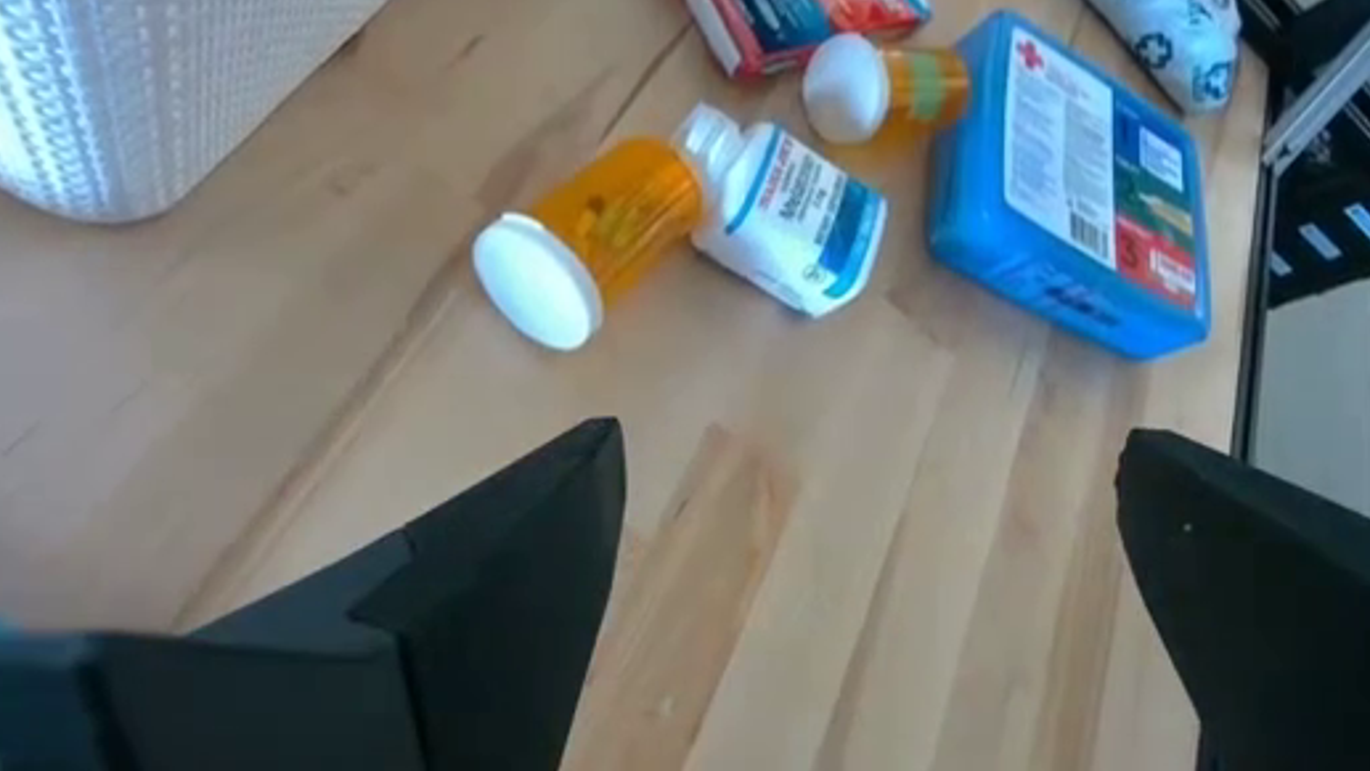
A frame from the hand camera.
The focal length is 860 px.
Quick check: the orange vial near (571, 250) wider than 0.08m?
no
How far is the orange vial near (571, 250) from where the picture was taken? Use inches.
10.5in
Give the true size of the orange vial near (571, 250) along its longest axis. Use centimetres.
8.2cm
